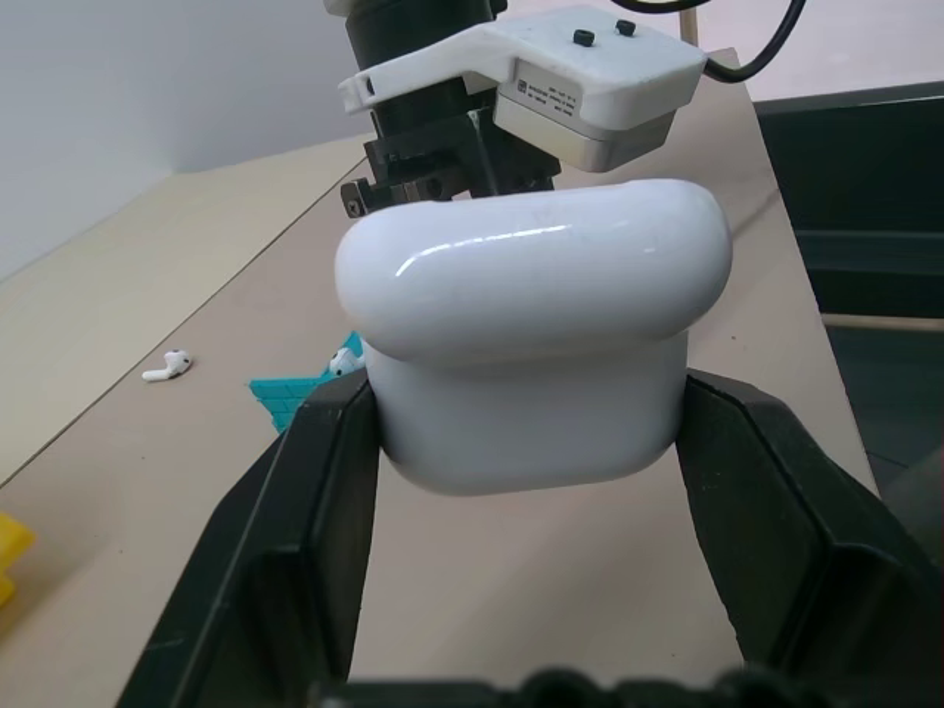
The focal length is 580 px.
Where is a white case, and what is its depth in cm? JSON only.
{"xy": [536, 331], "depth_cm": 7.2}
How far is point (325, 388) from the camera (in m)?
0.087
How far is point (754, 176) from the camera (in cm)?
32.9
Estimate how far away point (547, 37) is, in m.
0.143
